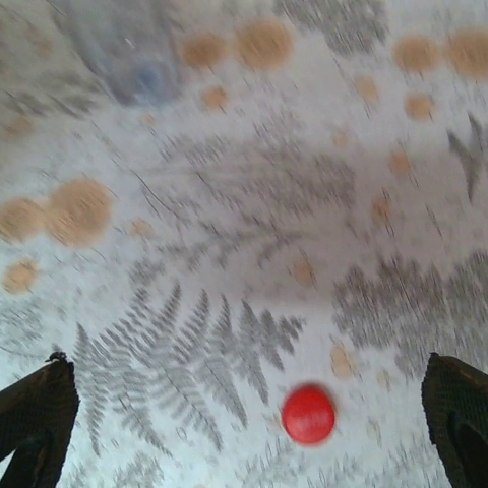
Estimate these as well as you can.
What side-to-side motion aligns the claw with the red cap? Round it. 4 cm right, more or less.
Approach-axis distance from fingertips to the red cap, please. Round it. 9 cm or so.
